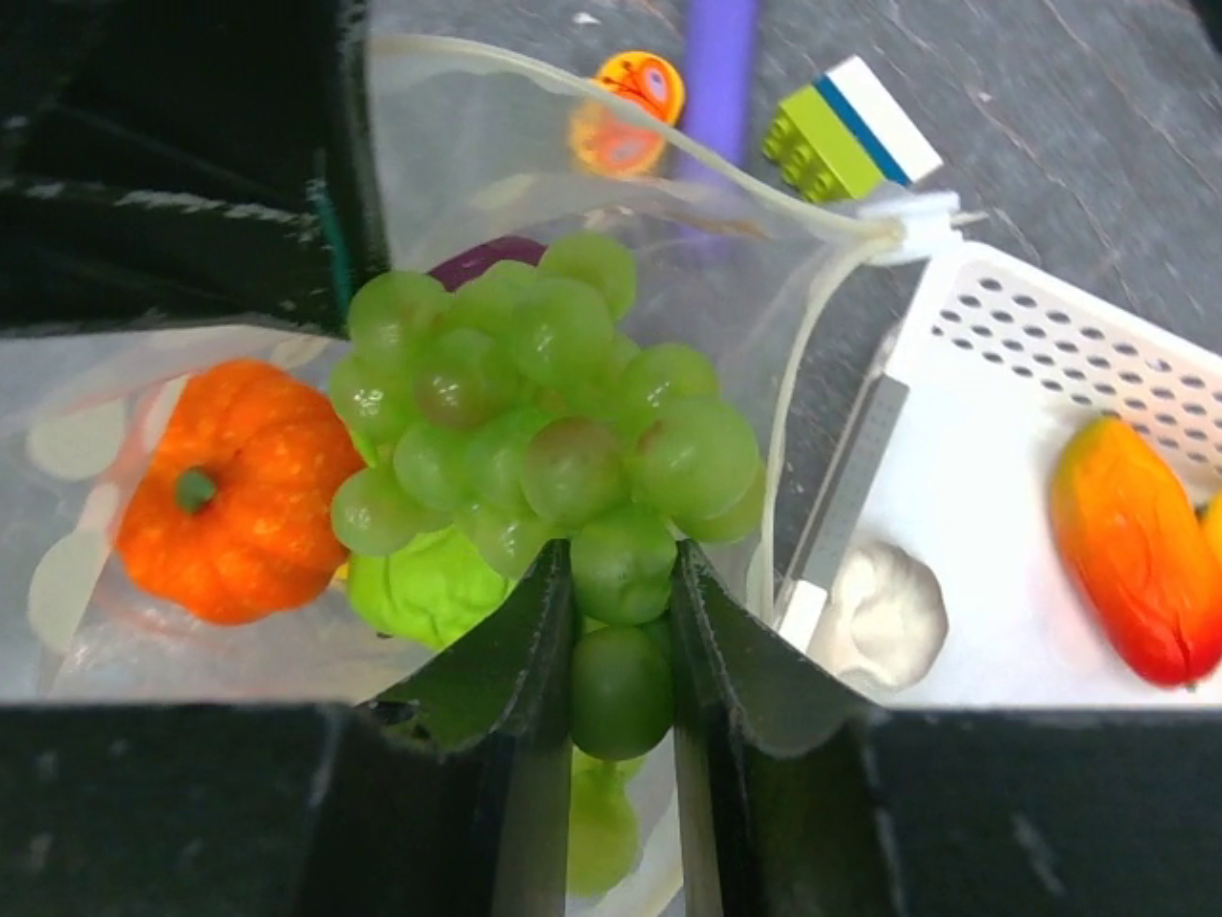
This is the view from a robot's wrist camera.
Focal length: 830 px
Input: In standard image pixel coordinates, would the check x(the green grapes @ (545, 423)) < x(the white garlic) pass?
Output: yes
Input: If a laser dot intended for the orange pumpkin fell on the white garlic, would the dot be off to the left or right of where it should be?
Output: right
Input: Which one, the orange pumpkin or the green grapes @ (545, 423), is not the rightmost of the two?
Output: the orange pumpkin
